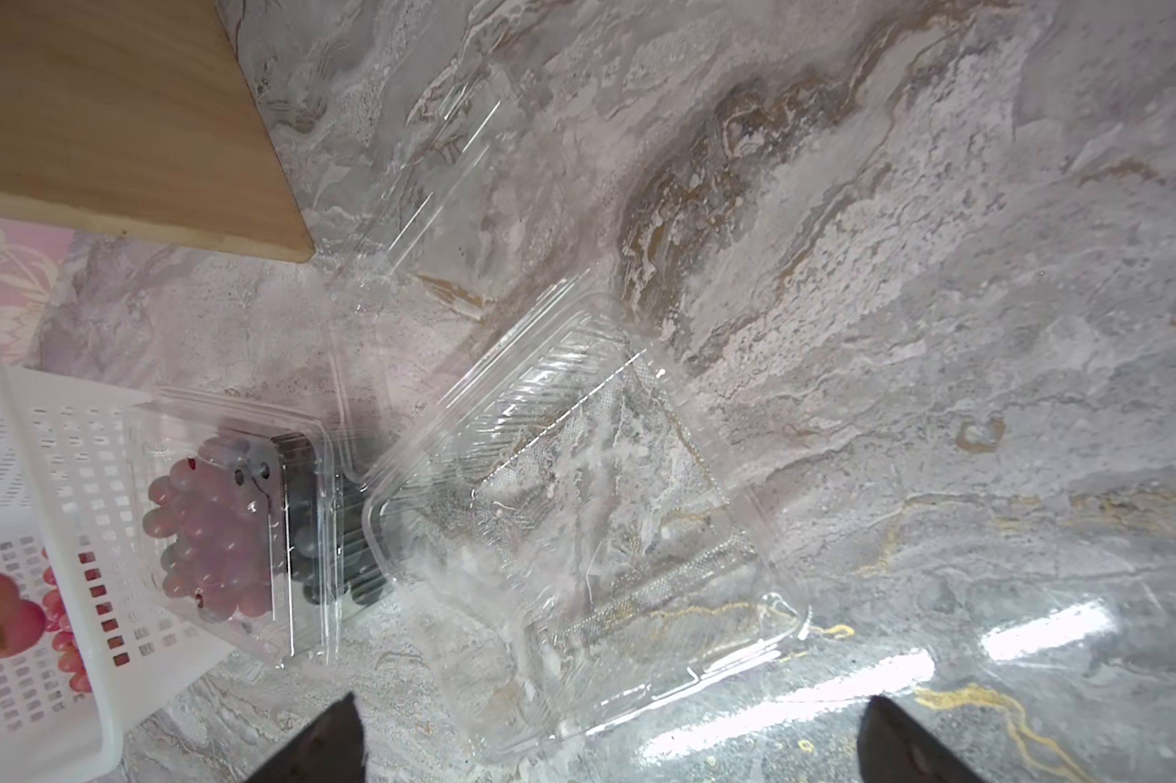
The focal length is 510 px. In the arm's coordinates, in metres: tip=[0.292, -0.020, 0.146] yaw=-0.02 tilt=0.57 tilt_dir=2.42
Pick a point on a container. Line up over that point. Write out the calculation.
Container: pixel (568, 544)
Where the gripper would land: (747, 533)
Offset right in the image: about -0.090 m
Offset up in the image: about -0.018 m
Image right, in the arm's axes = (cos(yaw), sin(yaw)) = (cos(-0.02), sin(-0.02)) = (1.000, -0.020)
Image up, in the arm's axes = (-sin(yaw), cos(yaw)) = (0.020, 1.000)
Move = offset right * image right + offset up * image up = -0.090 * (1.000, -0.020) + (-0.018) * (0.020, 1.000) = (-0.090, -0.016) m
Goal = tip + move = (0.292, -0.020) + (-0.090, -0.016) = (0.202, -0.036) m
Distance to move = sqrt((-0.090)^2 + (-0.016)^2) = 0.091 m
Lined up to begin with (within 0.02 m)? 0.091 >= 0.02, so no
